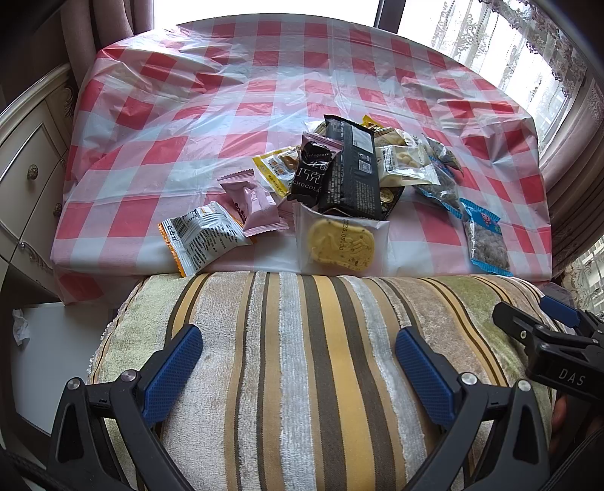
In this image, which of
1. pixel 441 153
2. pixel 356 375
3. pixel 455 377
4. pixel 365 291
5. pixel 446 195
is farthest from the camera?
pixel 441 153

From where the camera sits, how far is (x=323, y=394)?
0.087 m

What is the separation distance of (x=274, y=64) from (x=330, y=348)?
54.6 centimetres

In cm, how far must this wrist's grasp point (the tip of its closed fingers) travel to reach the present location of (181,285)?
8.6

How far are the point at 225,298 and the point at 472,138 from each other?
0.541 metres

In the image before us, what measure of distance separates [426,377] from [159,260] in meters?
0.212

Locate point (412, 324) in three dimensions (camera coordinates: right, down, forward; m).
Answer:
(0.063, 0.034, 0.114)

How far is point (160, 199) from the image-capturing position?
214 millimetres

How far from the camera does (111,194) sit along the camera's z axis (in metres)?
0.213

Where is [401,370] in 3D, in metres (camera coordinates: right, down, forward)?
(0.050, 0.053, 0.096)

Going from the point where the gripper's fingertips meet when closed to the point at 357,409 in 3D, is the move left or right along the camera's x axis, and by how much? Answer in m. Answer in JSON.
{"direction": "right", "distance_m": 0.025}

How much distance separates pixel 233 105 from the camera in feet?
1.029

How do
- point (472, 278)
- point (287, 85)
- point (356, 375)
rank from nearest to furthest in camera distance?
point (356, 375)
point (472, 278)
point (287, 85)

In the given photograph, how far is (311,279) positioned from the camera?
5.97 inches

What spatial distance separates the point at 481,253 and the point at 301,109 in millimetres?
327

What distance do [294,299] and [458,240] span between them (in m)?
0.215

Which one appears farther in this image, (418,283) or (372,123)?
(372,123)

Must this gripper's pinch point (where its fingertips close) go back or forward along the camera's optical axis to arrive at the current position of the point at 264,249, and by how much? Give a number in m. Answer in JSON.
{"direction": "forward", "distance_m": 0.066}

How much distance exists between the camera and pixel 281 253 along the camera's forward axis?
197 millimetres

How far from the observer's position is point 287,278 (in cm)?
15.1

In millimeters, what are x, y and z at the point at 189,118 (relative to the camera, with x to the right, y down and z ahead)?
(-174, -228, 291)

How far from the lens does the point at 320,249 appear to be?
7.15 inches

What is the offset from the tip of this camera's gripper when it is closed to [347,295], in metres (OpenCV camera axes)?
(0.029, -0.015, 0.002)

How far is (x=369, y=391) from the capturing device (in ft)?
0.288

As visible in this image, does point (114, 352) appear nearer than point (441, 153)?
Yes

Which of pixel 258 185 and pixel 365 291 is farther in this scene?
pixel 258 185

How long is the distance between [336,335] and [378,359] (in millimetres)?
24
